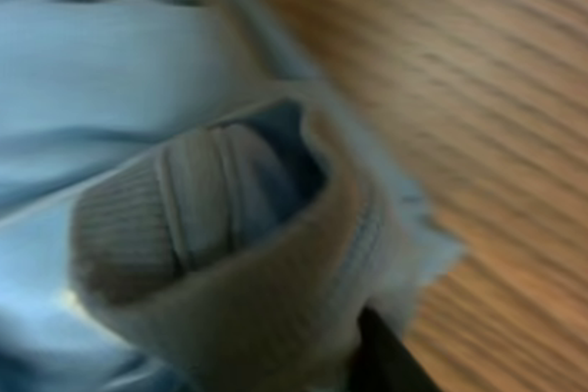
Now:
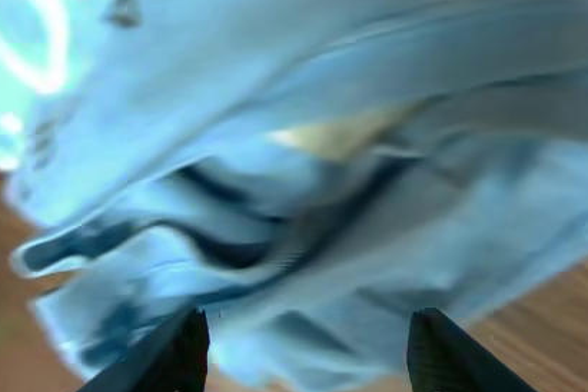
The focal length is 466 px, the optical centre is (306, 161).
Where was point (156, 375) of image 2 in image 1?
on the gripper
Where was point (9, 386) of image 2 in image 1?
out of view
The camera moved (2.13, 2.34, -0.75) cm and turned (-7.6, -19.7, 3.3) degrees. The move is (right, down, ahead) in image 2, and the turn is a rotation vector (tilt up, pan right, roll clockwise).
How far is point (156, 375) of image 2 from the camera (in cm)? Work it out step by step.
In image 1: it moves with the camera, so can't triangulate
Depth by eye ≈ 6.7 cm
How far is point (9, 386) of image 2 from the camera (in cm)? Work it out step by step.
In image 1: out of view, so can't triangulate
Depth by eye ≈ 29.7 cm
